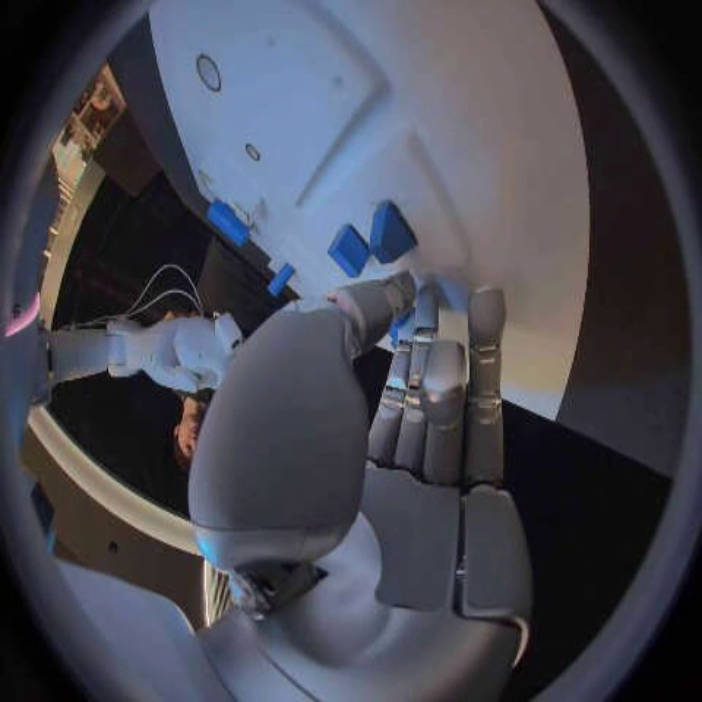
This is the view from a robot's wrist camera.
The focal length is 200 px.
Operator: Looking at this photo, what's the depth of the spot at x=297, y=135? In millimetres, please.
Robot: Roughly 74 mm.
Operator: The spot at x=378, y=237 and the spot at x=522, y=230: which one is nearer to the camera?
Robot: The spot at x=522, y=230.
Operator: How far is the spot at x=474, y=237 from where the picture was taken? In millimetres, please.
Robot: Roughly 72 mm.
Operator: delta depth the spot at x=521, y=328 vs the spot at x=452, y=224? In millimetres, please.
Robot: Roughly 22 mm.
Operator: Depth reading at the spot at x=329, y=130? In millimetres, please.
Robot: Roughly 65 mm.
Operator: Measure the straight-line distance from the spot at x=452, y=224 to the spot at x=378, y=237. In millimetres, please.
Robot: Roughly 33 mm.
